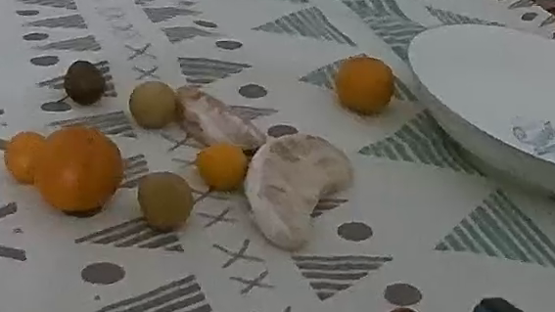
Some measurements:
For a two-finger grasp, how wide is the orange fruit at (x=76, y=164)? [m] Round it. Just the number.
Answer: 0.04
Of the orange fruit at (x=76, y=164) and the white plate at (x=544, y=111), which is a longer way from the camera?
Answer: white plate
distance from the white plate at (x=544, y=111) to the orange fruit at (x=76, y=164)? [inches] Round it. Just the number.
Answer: 14
